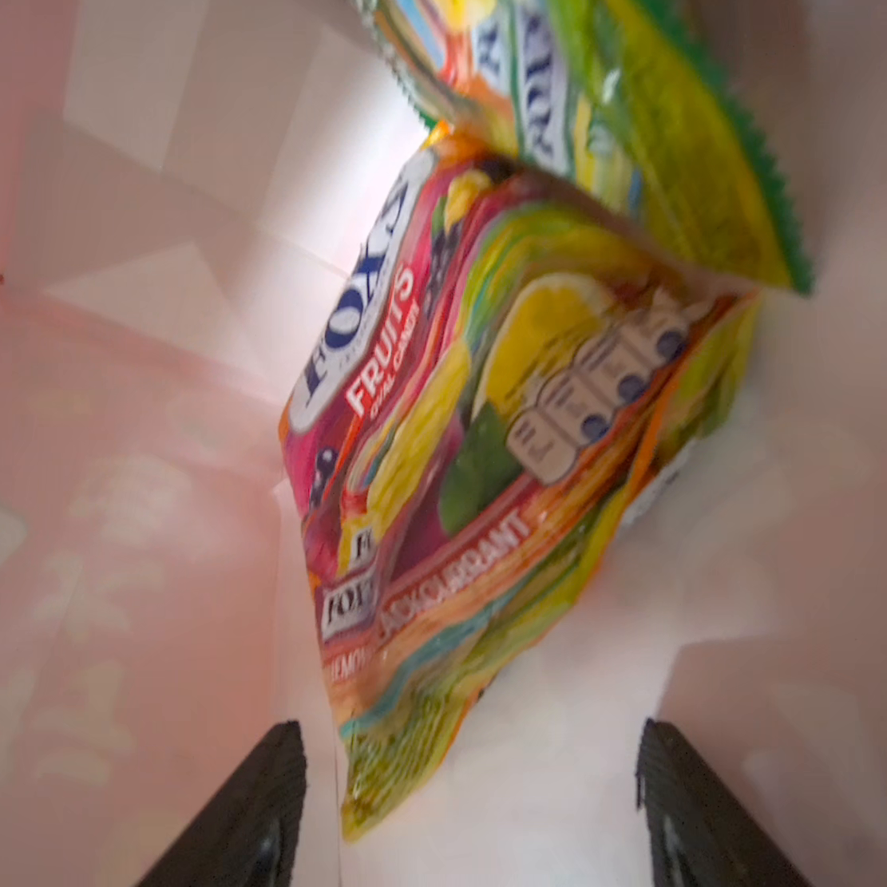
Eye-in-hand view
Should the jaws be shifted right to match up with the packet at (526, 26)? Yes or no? Yes.
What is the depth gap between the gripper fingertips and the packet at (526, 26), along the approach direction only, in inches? Around 2.0 in.
